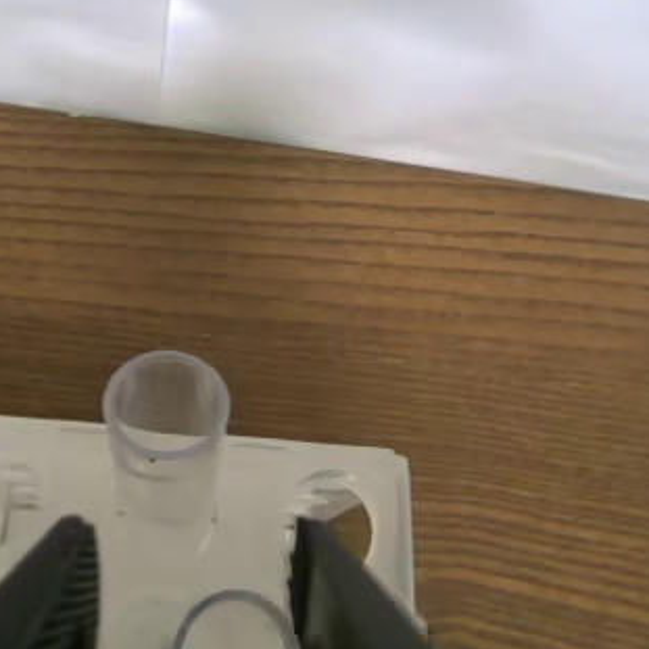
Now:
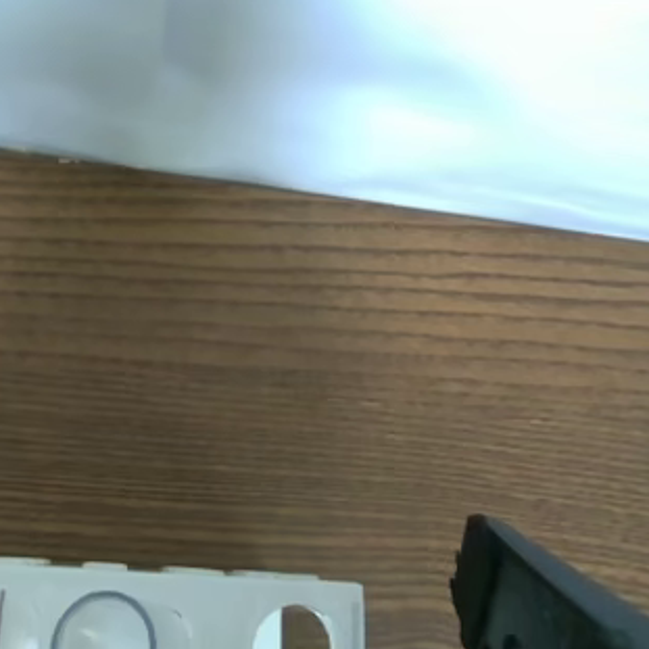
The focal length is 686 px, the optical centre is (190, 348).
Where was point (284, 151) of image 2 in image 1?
[302, 107]
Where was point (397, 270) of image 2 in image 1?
[419, 228]
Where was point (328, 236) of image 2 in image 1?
[346, 194]
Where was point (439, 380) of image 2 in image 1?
[467, 339]
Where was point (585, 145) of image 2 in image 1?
[616, 85]
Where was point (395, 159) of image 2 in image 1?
[415, 109]
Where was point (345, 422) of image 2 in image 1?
[366, 378]
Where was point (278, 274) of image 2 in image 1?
[294, 228]
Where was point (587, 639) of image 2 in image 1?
on the gripper
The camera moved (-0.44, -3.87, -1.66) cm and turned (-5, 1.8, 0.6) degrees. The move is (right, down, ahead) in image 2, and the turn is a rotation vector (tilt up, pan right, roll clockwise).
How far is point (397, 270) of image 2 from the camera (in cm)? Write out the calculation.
In image 1: (419, 228)
Lens distortion: small
Corrected for the turn = (419, 228) rotated by (5, -1.8, -0.6) degrees = (398, 164)
Disparity in y = 164 - 270 = -106 px
Pixels from centre = 164 - 348 = -184 px
Depth = (focal length * move down - pixels from centre * move ahead) / disparity = (686 * (-3.87) - (-184) * (-1.66)) / (-106) = (-2654.82 - 305.44) / (-106) = -2960.26 / (-106) = 27.9 cm
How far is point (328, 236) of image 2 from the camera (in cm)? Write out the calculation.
In image 1: (346, 194)
Lens distortion: small
Corrected for the turn = (346, 194) rotated by (5, -1.8, -0.6) degrees = (325, 129)
Disparity in y = 129 - 236 = -107 px
Pixels from centre = 129 - 348 = -219 px
Depth = (focal length * move down - pixels from centre * move ahead) / disparity = (686 * (-3.87) - (-219) * (-1.66)) / (-107) = (-2654.82 - 363.54) / (-107) = -3018.36 / (-107) = 28.2 cm
